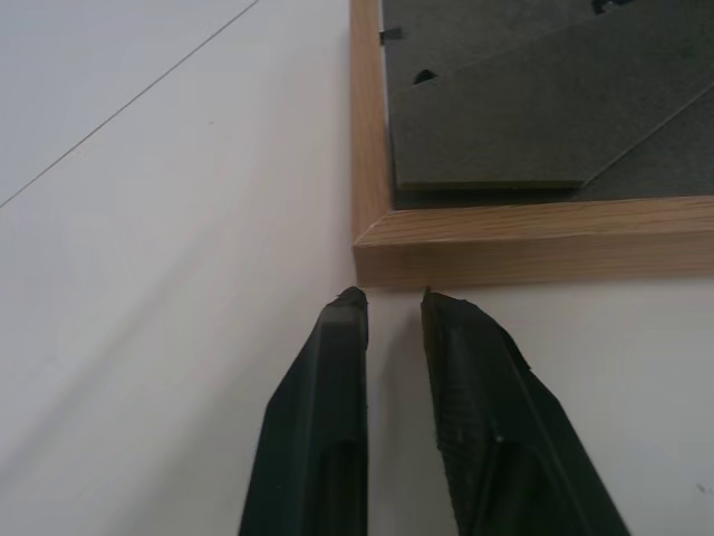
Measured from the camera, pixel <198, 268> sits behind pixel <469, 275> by 29 millimetres.
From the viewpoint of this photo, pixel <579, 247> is 93 millimetres away.
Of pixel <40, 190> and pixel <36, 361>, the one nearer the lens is pixel <36, 361>.
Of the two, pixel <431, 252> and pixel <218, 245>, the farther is pixel <218, 245>.
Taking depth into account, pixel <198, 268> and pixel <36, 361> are 50 millimetres apart.
